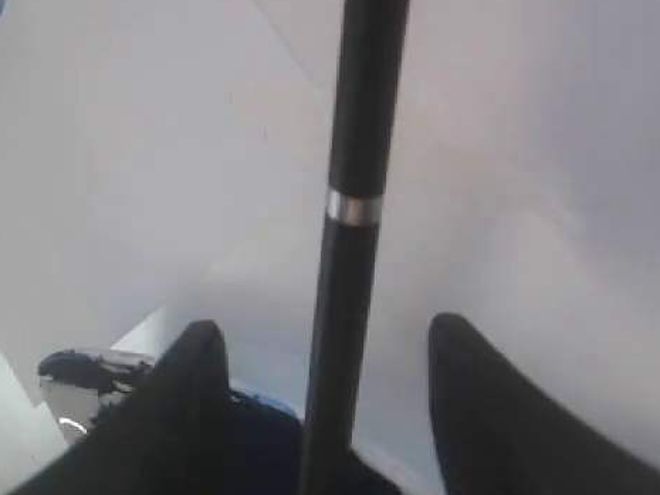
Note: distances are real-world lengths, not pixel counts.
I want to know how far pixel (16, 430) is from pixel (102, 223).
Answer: 20.3 cm
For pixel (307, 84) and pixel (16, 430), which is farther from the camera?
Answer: pixel (16, 430)
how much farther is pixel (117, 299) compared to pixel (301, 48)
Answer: 10.4 cm
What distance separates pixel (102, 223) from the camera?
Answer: 24.4 cm
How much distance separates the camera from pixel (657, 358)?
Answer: 13.2 cm
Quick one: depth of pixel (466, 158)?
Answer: 14.0 cm
